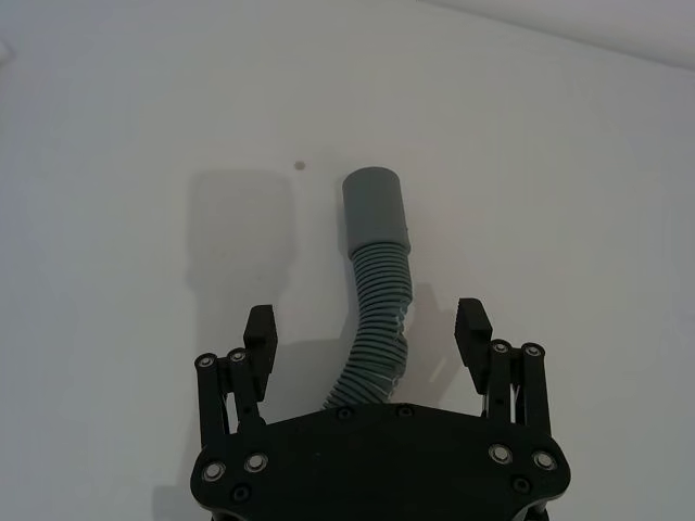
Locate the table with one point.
585,163
